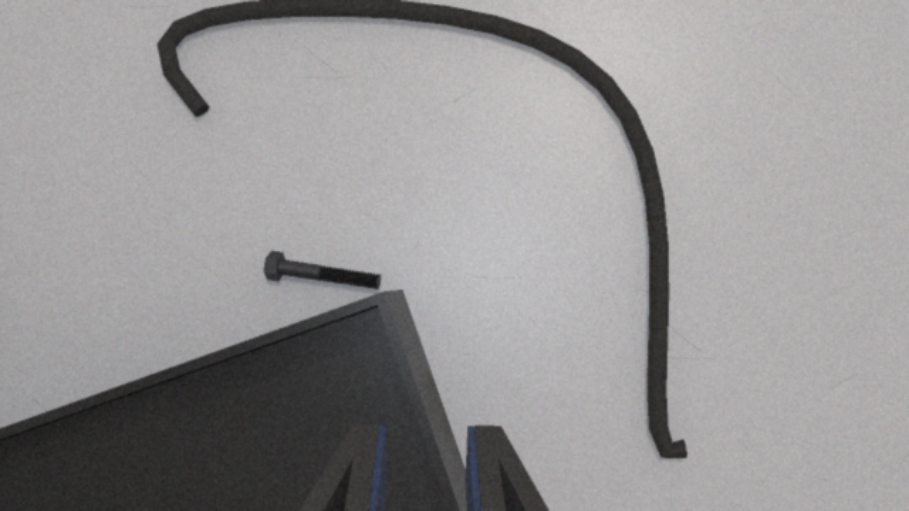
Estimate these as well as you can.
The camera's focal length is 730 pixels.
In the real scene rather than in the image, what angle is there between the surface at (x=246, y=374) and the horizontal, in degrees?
about 0°
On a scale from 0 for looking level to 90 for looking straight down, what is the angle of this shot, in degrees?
about 85°
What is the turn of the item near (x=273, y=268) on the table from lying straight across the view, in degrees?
about 9°
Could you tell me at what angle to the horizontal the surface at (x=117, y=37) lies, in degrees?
about 0°
